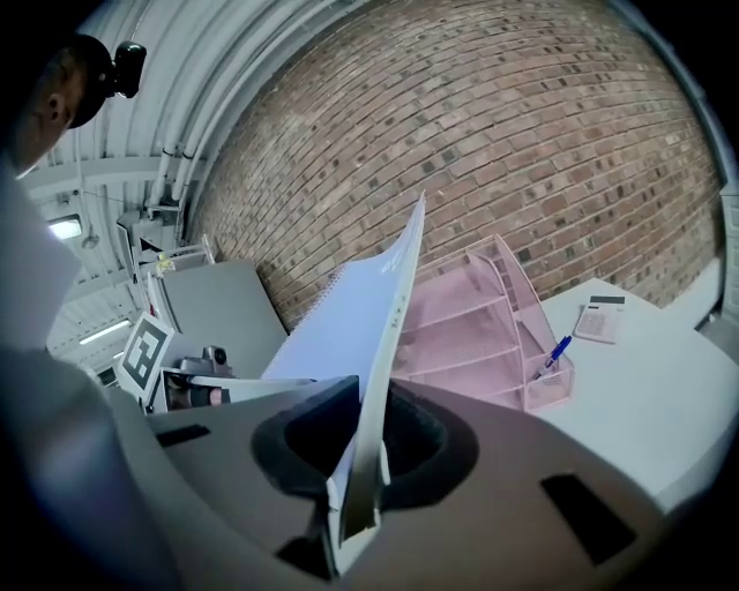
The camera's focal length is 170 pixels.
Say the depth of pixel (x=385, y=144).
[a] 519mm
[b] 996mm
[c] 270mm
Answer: a
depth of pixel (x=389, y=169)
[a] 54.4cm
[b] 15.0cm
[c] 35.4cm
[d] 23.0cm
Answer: a
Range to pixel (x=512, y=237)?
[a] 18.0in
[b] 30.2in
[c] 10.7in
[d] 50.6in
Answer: a
